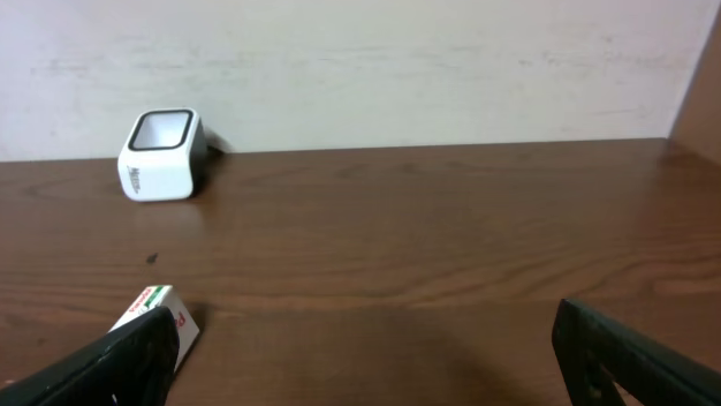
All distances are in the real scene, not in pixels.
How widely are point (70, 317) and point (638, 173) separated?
0.688 metres

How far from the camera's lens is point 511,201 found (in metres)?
0.466

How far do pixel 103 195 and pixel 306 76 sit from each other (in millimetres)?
329

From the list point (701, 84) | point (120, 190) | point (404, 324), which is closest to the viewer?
point (404, 324)

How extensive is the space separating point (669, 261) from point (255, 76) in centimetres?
55.6

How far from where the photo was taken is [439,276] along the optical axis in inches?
13.86

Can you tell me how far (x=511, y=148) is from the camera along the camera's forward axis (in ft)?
2.000

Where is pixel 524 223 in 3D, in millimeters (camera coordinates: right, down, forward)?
(186, 23, 423)

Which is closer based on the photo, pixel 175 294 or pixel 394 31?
pixel 175 294

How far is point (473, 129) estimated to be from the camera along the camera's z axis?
61.5 centimetres

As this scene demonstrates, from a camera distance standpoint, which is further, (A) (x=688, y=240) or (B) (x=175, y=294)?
(A) (x=688, y=240)

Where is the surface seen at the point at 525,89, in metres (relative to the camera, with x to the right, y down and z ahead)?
(0.259, -0.178, 0.584)

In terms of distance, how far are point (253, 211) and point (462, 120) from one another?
36.1cm

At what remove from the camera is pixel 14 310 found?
0.324 m

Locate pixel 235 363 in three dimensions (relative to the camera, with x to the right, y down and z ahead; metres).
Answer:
(-0.092, 0.119, 0.275)

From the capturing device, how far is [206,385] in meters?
0.260

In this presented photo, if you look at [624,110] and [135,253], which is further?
[624,110]

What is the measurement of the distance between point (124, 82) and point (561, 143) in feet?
2.283

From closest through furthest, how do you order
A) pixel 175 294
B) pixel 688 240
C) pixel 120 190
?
pixel 175 294 < pixel 688 240 < pixel 120 190

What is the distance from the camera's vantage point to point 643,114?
0.612 metres

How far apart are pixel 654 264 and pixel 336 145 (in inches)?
17.42

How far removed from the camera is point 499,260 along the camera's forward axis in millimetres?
370

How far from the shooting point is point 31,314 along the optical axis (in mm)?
321
